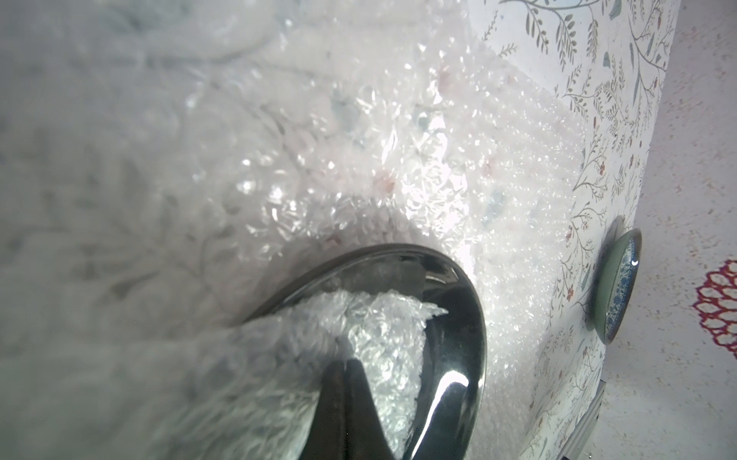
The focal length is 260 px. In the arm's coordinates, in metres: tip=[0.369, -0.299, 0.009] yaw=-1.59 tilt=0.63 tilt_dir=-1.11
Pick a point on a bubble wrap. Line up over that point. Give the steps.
Bubble wrap: at (226, 141)
Where the gripper would land: (354, 369)
Error right in the image: about -0.036 m
Error up in the image: about 0.075 m
Image right, in the arm's axes = (cos(yaw), sin(yaw)) = (cos(-1.59), sin(-1.59)) = (-0.019, -1.000)
Image up, in the arm's axes = (-sin(yaw), cos(yaw)) = (1.000, -0.019)
Move = error right * image right + error up * image up = -0.036 * (-0.019, -1.000) + 0.075 * (1.000, -0.019) = (0.076, 0.035) m
Goal = tip + move = (0.369, -0.299) + (0.076, 0.035) = (0.445, -0.264) m
Distance to move = sqrt(0.076^2 + 0.035^2) = 0.084 m
Lined up before the move (within 0.02 m)? 0.084 >= 0.02, so no
